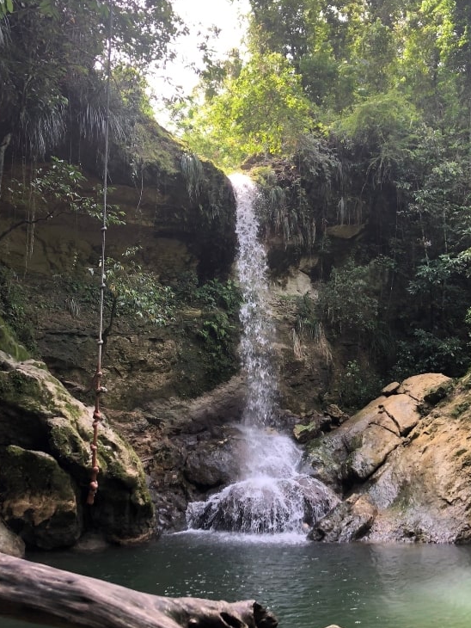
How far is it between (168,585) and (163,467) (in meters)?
5.25

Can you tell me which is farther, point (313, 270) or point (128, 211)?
point (313, 270)

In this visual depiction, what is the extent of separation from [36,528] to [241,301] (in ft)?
27.9

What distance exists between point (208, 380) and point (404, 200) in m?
8.22

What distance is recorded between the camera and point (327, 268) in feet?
54.9

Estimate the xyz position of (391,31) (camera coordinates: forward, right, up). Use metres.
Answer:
(21.89, 6.22, 11.21)

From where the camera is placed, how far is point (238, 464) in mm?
11736

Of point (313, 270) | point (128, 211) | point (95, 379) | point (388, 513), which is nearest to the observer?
point (95, 379)

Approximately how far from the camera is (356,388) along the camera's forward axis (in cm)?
1448

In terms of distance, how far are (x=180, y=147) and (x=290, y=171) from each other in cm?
393

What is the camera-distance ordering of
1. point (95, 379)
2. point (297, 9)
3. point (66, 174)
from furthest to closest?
point (297, 9), point (66, 174), point (95, 379)

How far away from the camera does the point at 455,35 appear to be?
17.7 m

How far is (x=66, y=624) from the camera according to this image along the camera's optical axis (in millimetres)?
2173

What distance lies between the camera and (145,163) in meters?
13.3

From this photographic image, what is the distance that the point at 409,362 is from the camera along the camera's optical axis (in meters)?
14.6

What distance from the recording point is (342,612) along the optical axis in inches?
213

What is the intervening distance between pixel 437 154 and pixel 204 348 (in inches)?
363

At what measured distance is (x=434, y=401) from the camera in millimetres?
11356

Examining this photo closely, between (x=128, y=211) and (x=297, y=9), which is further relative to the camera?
(x=297, y=9)

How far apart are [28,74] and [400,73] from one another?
15.0 m

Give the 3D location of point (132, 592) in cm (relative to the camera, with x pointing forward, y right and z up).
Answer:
(225, -44, -119)

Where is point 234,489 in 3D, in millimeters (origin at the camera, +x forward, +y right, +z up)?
(10572, -25, -3503)

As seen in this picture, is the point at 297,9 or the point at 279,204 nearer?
the point at 279,204
